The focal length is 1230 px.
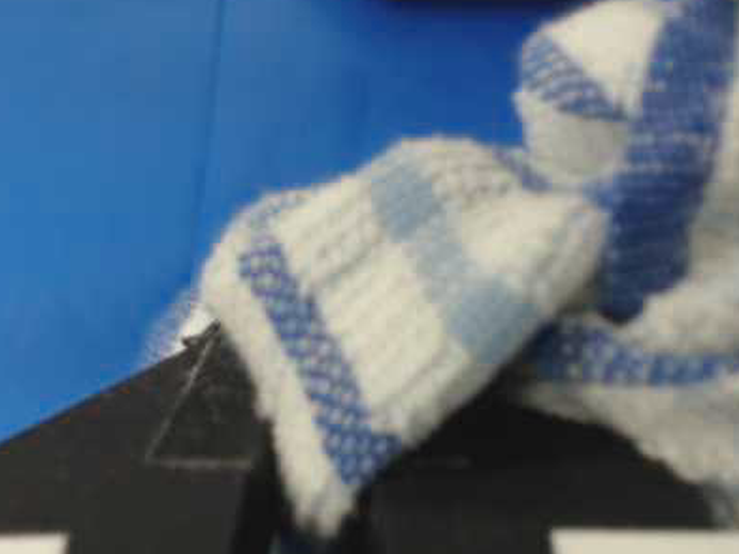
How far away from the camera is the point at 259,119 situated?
1.558 feet

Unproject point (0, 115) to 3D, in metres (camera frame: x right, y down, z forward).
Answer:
(-0.145, -0.063, 0.477)

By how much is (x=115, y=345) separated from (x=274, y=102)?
126mm

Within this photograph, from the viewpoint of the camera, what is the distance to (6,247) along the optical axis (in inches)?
17.15

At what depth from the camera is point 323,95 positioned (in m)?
0.48

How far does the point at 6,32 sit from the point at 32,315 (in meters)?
0.15

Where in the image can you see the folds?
[624,264]

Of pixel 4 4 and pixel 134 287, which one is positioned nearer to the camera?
pixel 134 287

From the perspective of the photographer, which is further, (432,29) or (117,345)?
(432,29)

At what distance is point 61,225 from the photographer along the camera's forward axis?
443 mm

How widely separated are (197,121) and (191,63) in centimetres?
3.3

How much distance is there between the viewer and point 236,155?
464mm

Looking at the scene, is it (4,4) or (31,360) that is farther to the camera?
(4,4)

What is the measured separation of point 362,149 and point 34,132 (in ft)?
0.42

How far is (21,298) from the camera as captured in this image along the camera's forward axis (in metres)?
0.42

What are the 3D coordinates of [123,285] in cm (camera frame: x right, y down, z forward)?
(-8.6, 0.3, 42.5)

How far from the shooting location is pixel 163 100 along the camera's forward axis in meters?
0.48

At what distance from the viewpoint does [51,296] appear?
0.42 meters
